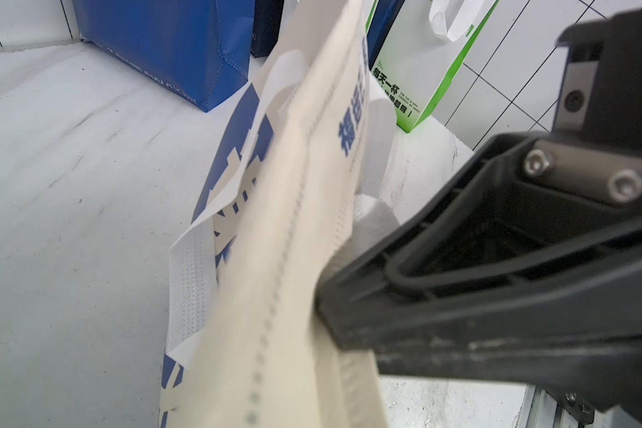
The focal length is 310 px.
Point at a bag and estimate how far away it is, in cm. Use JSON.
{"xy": [153, 14], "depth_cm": 35.3}
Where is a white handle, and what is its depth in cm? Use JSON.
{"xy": [446, 31], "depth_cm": 45.1}
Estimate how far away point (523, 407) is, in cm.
35.1
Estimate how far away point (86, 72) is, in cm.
38.6
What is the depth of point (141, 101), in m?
0.39
